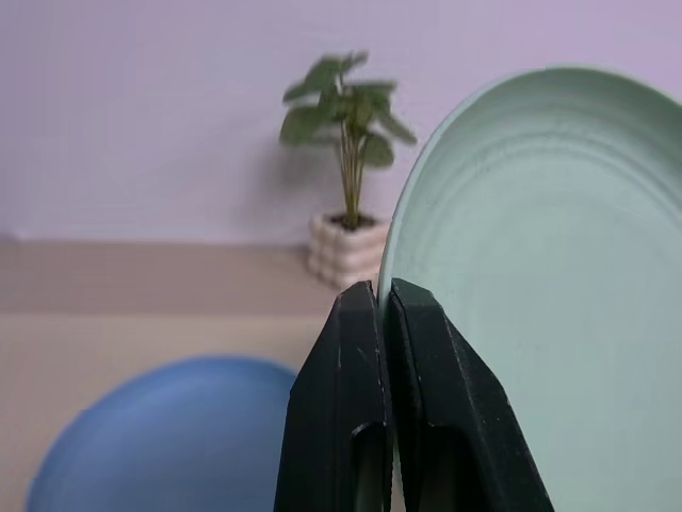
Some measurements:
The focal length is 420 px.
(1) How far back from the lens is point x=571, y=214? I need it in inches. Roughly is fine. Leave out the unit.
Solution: 6
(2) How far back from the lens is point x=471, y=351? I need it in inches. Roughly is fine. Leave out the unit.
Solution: 3
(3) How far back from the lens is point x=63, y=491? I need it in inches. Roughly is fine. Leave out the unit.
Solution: 9
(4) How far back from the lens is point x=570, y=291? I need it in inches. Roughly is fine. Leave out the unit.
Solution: 5
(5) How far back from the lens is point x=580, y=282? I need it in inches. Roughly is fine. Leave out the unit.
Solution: 6
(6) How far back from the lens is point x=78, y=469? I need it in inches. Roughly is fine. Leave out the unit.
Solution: 10
